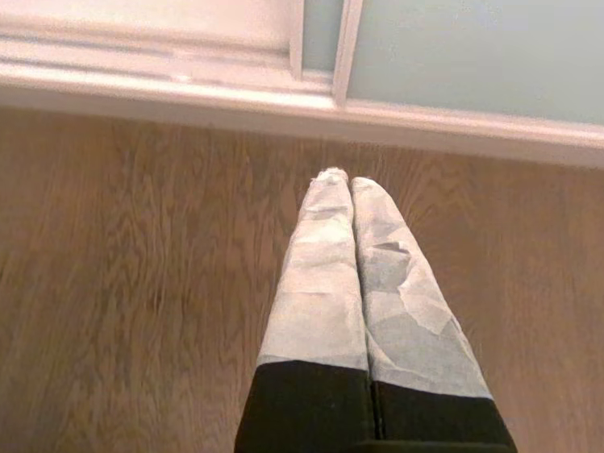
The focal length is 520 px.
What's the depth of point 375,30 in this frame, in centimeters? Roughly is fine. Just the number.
57
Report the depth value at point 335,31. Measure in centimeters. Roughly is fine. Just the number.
62
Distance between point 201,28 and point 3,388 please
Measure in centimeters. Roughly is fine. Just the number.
54
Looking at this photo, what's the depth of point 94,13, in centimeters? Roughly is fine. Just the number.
74
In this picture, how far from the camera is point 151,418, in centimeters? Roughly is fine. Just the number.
62
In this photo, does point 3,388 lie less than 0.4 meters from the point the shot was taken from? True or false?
False
